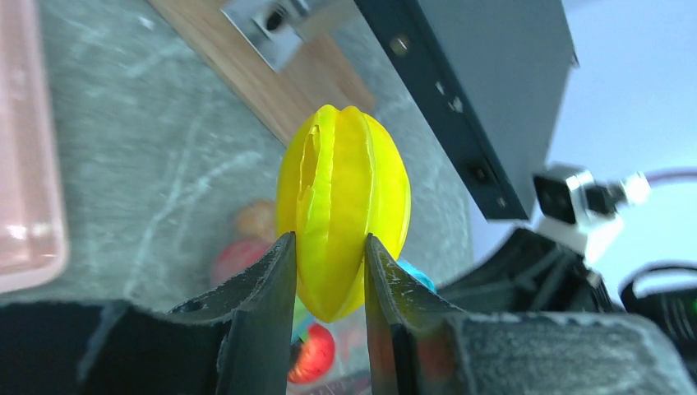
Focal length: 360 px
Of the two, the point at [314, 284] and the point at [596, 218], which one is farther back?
point at [596, 218]
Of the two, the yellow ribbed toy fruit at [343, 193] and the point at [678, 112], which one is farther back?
point at [678, 112]
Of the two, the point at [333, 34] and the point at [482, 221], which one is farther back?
point at [482, 221]
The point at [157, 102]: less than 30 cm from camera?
no
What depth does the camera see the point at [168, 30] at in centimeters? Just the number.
39.7
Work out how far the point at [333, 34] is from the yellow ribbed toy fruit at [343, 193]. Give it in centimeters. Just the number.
55.2
